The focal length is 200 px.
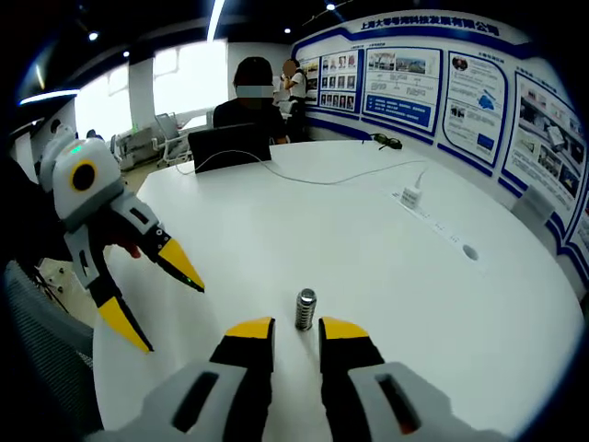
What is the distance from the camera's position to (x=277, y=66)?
3.435m

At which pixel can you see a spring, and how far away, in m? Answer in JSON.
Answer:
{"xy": [304, 309], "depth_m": 0.141}

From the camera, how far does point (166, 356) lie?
0.125 metres

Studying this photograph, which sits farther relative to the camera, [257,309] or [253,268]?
[253,268]

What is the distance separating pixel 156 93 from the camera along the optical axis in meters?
2.582

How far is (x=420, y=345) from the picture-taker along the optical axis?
14.3cm

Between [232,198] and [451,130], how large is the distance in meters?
2.149

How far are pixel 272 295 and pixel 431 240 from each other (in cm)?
26.9

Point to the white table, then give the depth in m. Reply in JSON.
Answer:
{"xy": [397, 276], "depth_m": 0.219}

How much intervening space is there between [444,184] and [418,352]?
22.90 inches

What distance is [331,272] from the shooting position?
8.92 inches

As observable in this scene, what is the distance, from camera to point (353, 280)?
216 millimetres

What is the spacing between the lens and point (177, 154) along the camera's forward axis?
1.767 metres

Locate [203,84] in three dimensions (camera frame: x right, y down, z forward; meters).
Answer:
(-2.049, -3.129, 3.006)

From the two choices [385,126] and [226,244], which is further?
[385,126]

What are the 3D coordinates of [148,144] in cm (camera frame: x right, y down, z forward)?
(-321.7, -180.3, 298.0)

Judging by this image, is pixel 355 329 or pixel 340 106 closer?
pixel 355 329

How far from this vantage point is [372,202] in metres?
0.364

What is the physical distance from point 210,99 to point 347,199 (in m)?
4.539
